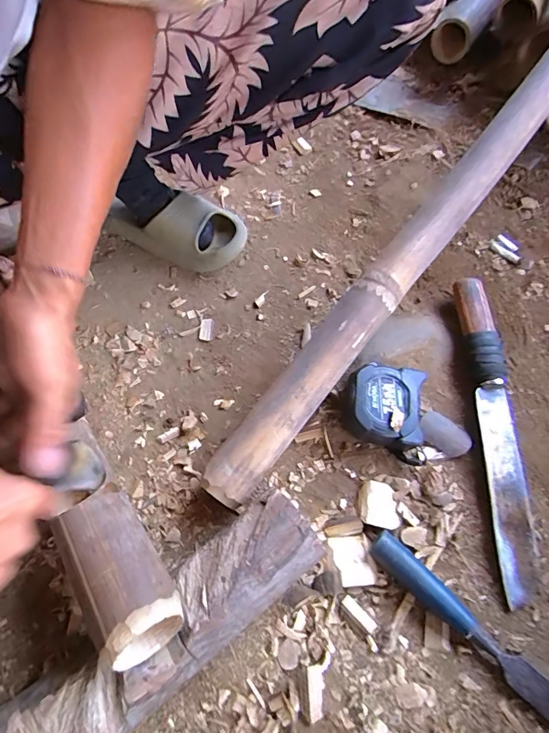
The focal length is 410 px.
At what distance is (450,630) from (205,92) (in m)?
0.519

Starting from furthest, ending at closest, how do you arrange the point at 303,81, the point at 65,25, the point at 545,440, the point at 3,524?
1. the point at 545,440
2. the point at 303,81
3. the point at 65,25
4. the point at 3,524

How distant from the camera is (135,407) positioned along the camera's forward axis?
18.28 inches

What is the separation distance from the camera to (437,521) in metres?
0.404

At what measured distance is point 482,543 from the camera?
0.393 m

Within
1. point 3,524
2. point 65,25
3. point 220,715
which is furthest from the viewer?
point 220,715

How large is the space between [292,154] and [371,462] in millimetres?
516

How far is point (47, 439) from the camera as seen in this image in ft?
0.867

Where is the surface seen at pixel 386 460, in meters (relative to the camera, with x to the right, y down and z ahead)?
(0.118, 0.099, 0.431)

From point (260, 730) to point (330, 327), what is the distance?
0.346m

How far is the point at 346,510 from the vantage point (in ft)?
1.344

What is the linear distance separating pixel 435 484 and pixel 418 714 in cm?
18.8

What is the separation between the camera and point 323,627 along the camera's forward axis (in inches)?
14.10

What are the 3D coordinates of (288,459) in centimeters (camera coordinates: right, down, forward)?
(1.5, 9.8, 43.6)

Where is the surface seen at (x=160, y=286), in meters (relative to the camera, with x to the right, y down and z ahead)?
(-0.150, -0.106, 0.543)

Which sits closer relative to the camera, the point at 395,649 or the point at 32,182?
the point at 32,182

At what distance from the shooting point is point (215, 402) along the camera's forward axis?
467mm

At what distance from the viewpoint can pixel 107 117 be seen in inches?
11.12

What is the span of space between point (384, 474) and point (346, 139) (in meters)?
0.557

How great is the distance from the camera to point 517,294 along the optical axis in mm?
534

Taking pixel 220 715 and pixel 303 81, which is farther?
pixel 303 81

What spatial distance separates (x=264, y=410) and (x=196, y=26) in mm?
333

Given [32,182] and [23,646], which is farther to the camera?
[23,646]
